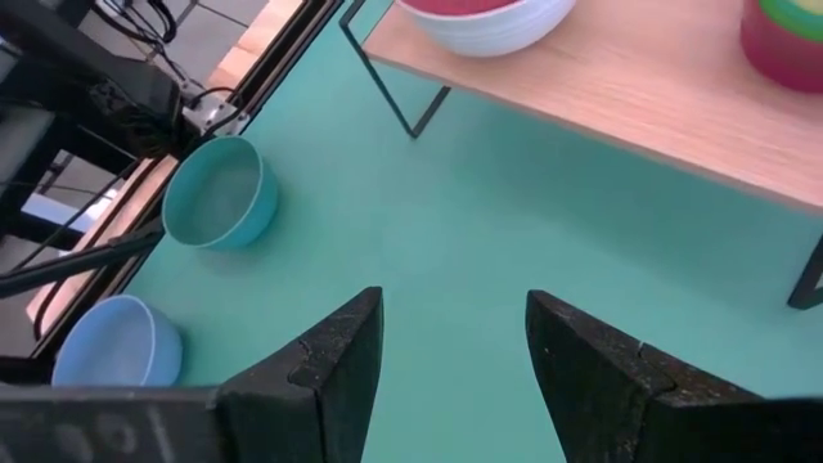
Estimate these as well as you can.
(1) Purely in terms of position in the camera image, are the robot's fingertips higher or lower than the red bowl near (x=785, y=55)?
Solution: lower
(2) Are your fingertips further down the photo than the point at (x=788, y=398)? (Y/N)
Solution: N
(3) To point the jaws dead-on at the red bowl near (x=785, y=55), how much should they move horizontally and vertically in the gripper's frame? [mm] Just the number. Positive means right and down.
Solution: (201, -68)
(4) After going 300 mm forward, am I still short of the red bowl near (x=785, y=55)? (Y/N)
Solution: N
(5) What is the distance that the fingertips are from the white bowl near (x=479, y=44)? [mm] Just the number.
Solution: 234
